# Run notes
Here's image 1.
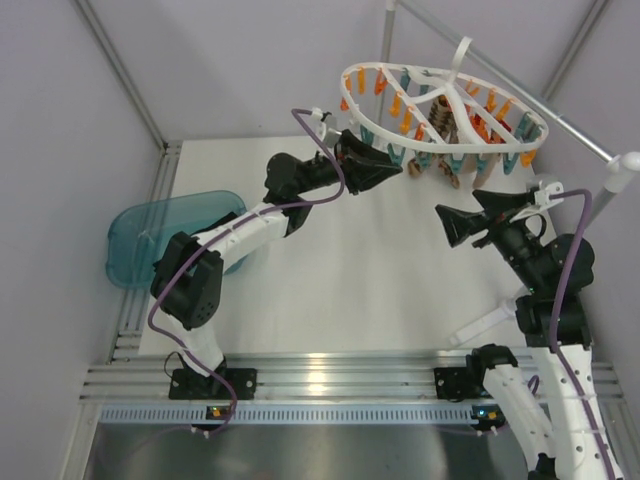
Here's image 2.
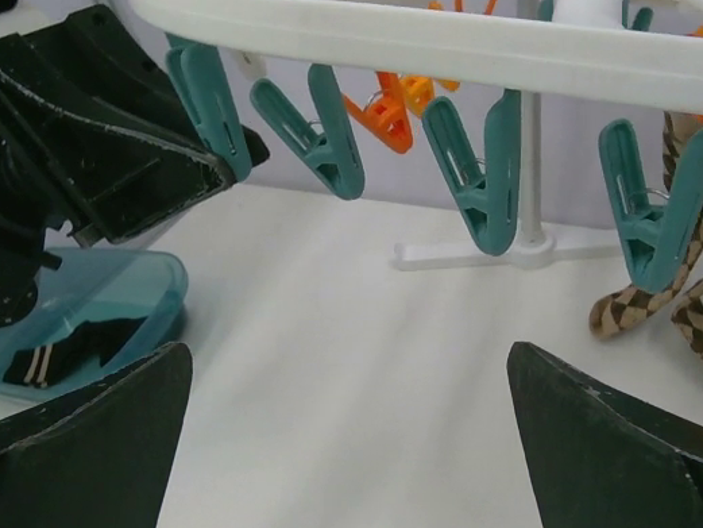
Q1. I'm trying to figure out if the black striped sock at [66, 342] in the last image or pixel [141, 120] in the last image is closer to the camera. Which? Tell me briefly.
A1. Pixel [141, 120] in the last image, it seems.

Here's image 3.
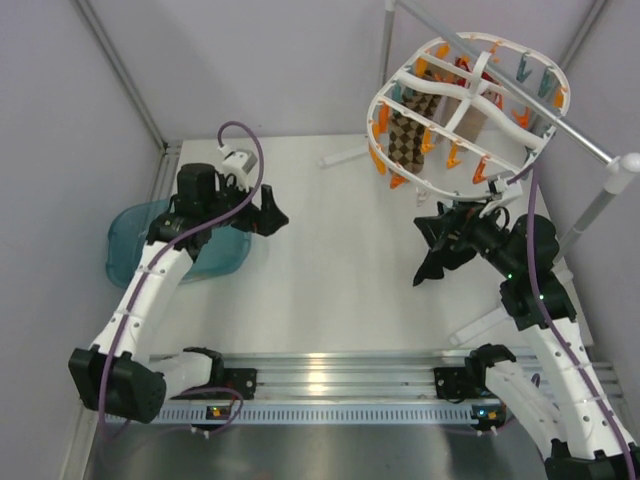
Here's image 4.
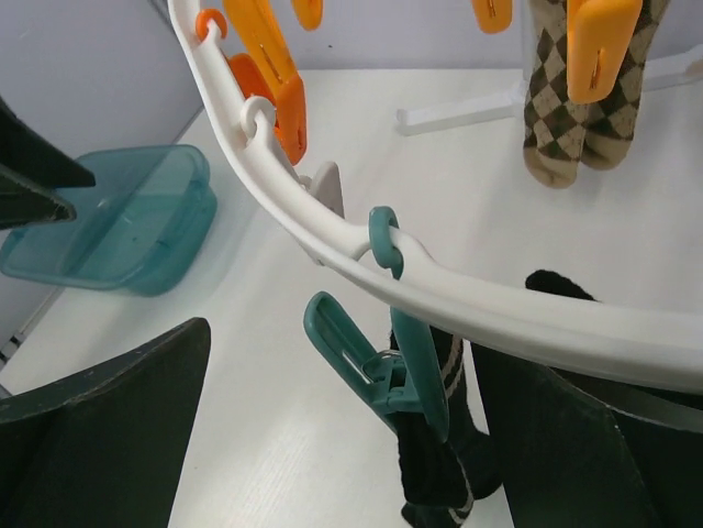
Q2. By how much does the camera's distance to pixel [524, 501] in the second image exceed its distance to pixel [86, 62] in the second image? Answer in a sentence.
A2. That's about 19.4 centimetres.

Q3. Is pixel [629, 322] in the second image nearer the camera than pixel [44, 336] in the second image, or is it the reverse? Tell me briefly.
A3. Going with pixel [629, 322] in the second image.

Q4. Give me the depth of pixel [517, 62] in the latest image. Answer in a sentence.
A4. It's roughly 60.0 centimetres from the lens.

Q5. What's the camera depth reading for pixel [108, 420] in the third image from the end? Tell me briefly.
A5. 9.8 centimetres.

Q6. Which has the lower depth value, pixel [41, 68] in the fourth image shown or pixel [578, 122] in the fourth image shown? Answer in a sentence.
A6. Pixel [578, 122] in the fourth image shown is in front.

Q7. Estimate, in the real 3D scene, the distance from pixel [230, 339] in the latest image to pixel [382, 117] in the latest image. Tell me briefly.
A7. Somewhere around 39.1 centimetres.

